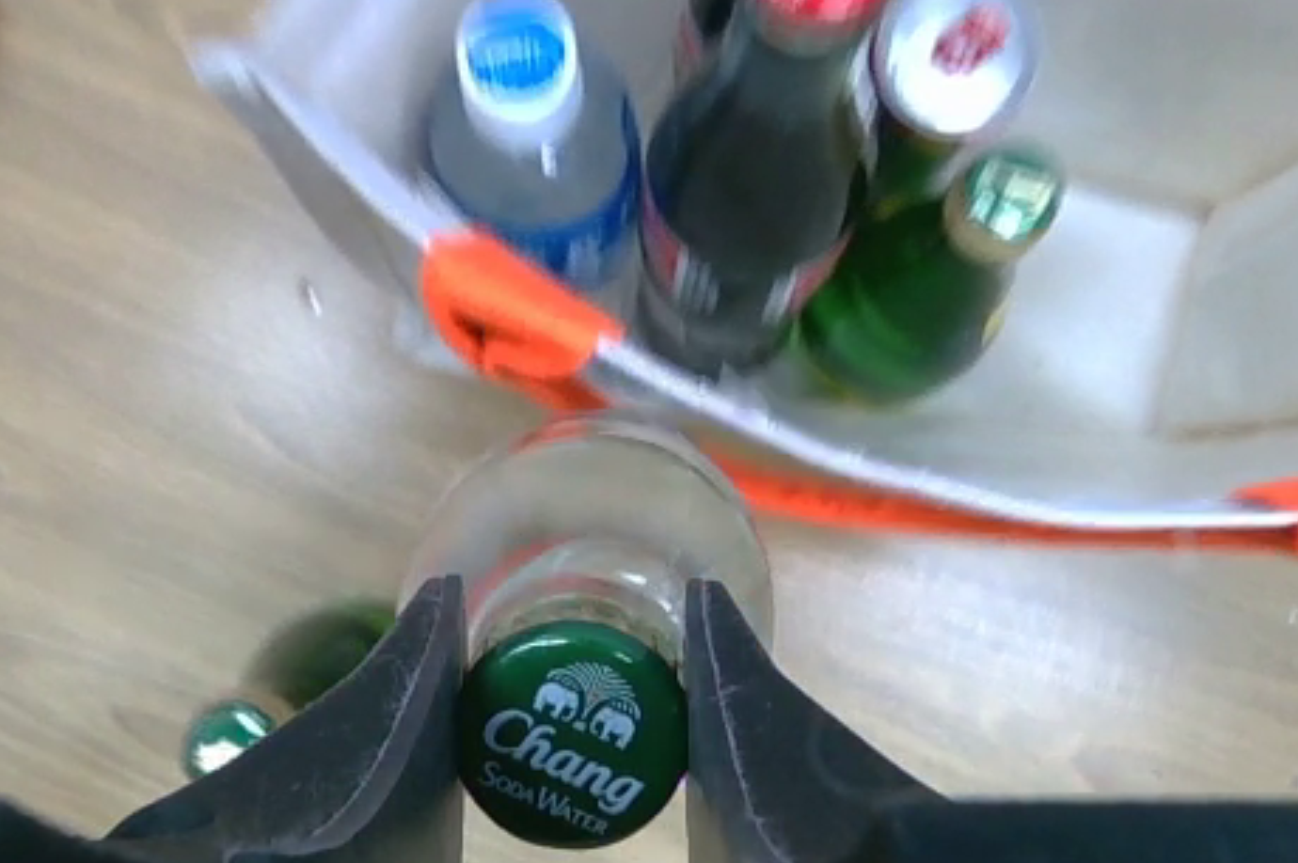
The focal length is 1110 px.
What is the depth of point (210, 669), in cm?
45.9
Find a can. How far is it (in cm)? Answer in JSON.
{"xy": [952, 46], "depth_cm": 34.6}
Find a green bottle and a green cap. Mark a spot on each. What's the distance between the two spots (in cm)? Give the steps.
Green bottle: at (932, 272), depth ≈ 32.9 cm
Green cap: at (571, 740), depth ≈ 12.4 cm
Difference across the image ≈ 13.0 cm
Depth difference = 32.9 − 12.4 = 20.5 cm
Distance = √(difference across the image² + depth difference²) = √(13.0² + 20.5²) = 24.3 cm
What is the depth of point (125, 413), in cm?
47.0
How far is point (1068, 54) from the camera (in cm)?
39.5
